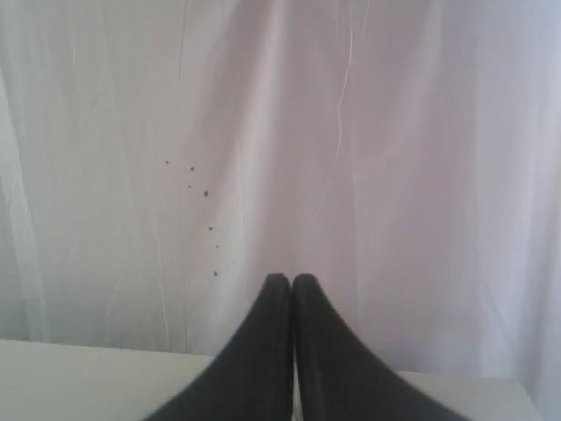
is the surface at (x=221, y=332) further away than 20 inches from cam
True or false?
True.
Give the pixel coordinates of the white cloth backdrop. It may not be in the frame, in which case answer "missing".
(x=374, y=127)
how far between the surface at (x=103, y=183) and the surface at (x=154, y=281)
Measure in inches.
10.2
